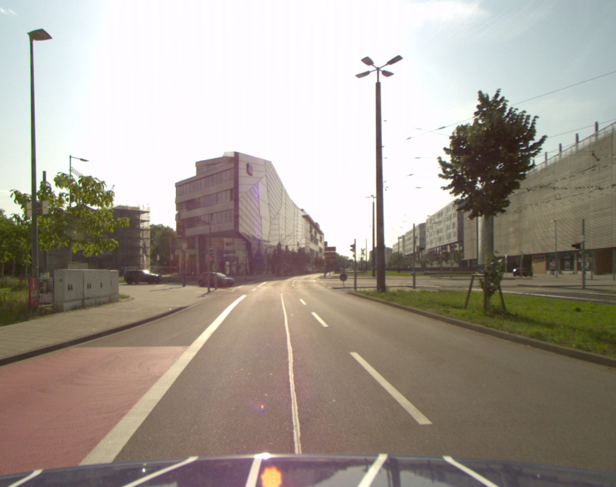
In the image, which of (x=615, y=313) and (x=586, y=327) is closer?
(x=586, y=327)

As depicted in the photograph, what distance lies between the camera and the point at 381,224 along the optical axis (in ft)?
66.7

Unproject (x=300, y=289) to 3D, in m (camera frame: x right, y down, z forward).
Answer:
(-0.83, 3.68, 29.12)

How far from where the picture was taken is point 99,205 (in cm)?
1645

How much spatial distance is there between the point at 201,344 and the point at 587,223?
3153 inches

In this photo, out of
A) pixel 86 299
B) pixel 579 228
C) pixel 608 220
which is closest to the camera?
pixel 86 299

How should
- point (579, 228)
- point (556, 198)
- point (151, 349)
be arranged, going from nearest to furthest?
point (151, 349) < point (579, 228) < point (556, 198)

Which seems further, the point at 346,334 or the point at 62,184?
the point at 62,184

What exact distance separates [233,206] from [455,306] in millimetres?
54835

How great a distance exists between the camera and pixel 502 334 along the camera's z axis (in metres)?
8.09

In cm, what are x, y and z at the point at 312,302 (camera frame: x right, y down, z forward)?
(10, 282, 1744)

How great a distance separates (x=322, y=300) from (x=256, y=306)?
401 cm

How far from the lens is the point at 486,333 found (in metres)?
8.32

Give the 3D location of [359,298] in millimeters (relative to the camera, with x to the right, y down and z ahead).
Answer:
(2460, 2856, 19007)

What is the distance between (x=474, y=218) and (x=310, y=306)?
276 inches

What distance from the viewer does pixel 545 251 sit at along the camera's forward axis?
84633mm

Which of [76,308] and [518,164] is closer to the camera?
[518,164]

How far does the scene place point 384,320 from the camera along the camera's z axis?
11105 mm

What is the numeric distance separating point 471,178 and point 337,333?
212 inches

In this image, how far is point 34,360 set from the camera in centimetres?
613

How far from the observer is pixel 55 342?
7378mm

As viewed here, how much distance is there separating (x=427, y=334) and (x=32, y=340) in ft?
29.4

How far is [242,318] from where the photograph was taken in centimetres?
1212
